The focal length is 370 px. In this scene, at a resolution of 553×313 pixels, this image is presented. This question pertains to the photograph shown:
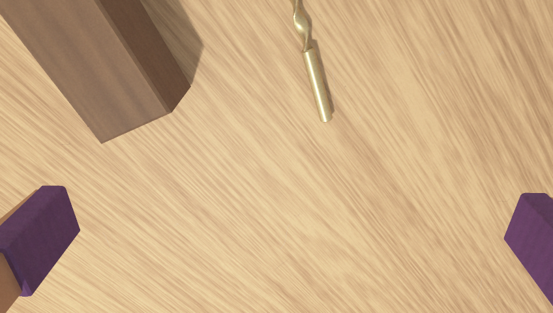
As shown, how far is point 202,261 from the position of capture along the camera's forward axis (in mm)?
265

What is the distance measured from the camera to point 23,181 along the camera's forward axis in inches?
9.29

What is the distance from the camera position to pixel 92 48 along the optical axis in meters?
0.15

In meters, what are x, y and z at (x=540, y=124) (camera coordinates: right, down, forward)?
(0.144, -0.018, 0.200)

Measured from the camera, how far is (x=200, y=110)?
20.5cm

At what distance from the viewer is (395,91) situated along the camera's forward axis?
0.19 metres

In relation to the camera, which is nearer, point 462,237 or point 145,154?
point 145,154

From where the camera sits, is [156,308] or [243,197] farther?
[156,308]

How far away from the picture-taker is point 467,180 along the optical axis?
22.0 centimetres

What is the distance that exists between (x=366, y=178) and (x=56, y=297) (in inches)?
10.26

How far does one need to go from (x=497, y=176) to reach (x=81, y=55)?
229 millimetres

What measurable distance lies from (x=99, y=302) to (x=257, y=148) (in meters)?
0.20

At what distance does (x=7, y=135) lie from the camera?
0.22m

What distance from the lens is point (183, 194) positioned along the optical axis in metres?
0.23

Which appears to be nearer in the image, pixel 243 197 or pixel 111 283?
pixel 243 197

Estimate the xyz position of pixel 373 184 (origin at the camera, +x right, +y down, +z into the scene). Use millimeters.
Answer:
(60, 17, 224)

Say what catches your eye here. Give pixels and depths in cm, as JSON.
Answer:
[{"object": "block", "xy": [101, 59], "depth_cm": 15.4}]

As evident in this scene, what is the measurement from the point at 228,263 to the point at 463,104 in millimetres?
184
